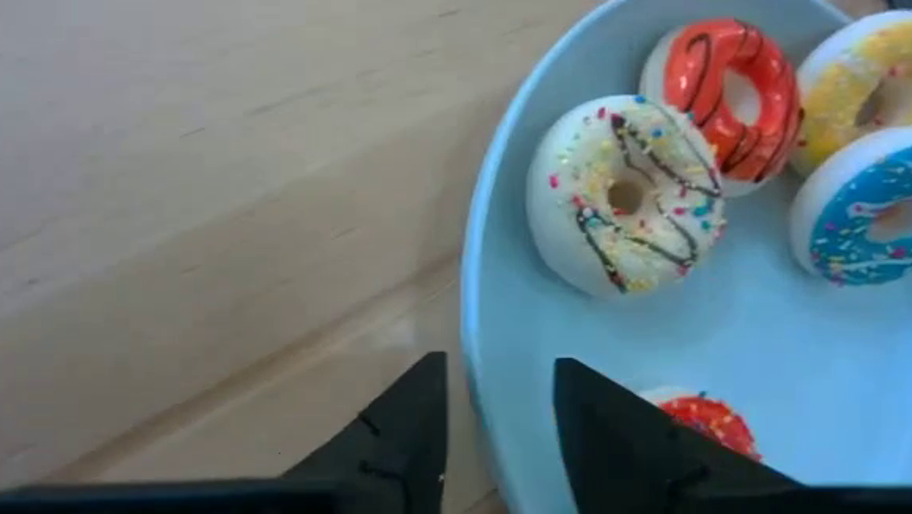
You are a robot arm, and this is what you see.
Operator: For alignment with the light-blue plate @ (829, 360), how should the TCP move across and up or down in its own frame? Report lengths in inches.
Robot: To line the gripper up with the light-blue plate @ (829, 360) in its own frame, it should move 4.2 inches right and 0.8 inches down.
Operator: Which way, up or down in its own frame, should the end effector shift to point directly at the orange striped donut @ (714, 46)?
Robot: In the gripper frame, the vertical direction toward the orange striped donut @ (714, 46) is up.
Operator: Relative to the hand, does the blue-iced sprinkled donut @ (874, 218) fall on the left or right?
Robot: Easy: right.
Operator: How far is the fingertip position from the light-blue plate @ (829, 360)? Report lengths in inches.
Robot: roughly 4.7 inches
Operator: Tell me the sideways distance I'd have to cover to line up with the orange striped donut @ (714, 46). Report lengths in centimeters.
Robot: For the orange striped donut @ (714, 46): 5.4 centimeters right.
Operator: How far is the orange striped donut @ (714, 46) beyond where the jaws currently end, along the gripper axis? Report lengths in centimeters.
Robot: The orange striped donut @ (714, 46) is 4.5 centimeters ahead.
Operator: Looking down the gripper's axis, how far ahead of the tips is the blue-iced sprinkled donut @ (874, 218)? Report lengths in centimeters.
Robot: The blue-iced sprinkled donut @ (874, 218) is 4.2 centimeters ahead.
